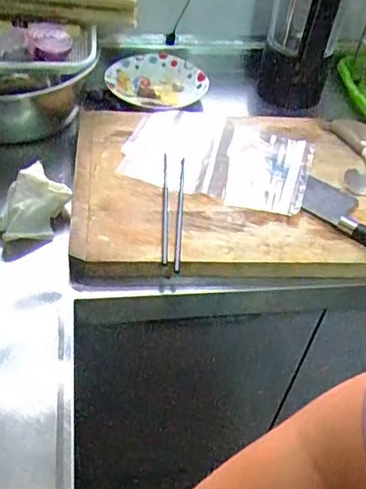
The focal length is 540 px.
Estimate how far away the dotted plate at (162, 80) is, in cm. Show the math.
Endpoints: (104, 80), (209, 80)
Actual size ~ 19.6 cm
Size in pixels = 209 - 104 = 105 px
Depth = focal length * actual size / size in pixels = 540 * 19.6 / 105 = 100.8 cm
